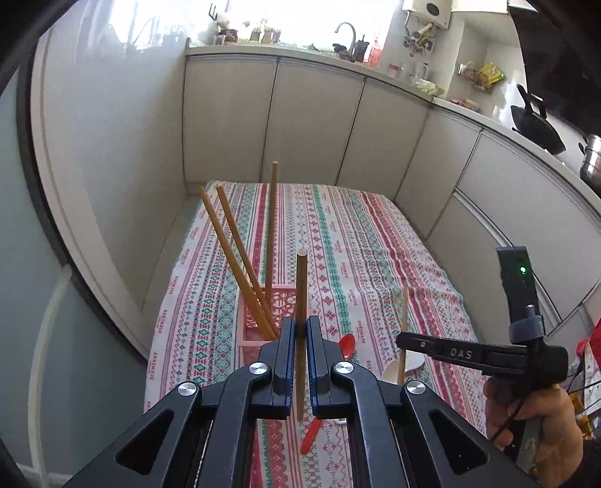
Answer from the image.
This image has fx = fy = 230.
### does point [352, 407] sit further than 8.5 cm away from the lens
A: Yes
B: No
B

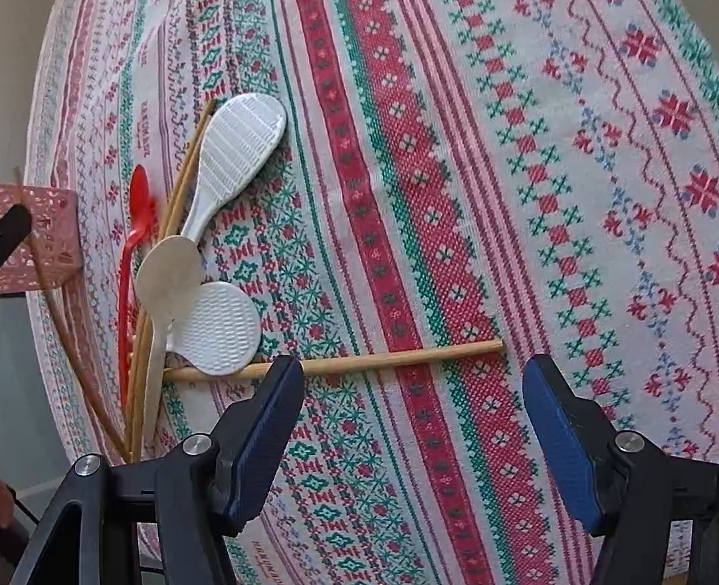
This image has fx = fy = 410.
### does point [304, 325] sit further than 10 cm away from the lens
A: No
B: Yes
B

